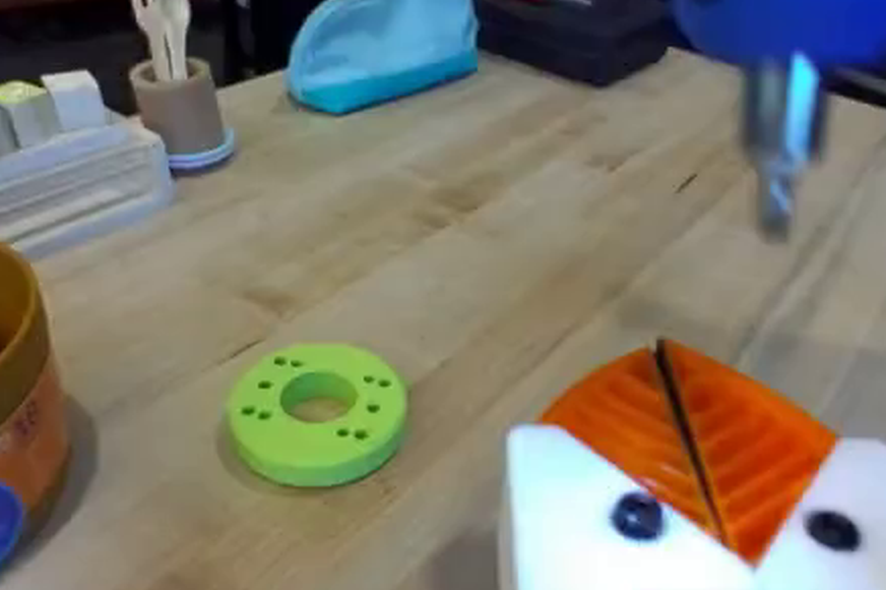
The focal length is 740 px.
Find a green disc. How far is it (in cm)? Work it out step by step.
Pixel: (303, 450)
Endpoints: (226, 415), (405, 415)
Size in pixels = 405 - 226 = 179 px
Real size ≈ 8.6 cm
Distance = focal length * real size / size in pixels = 740 * 8.6 / 179 = 35.6 cm
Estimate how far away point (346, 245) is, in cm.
51.9
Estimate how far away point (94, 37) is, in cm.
254.5
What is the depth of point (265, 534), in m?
0.33
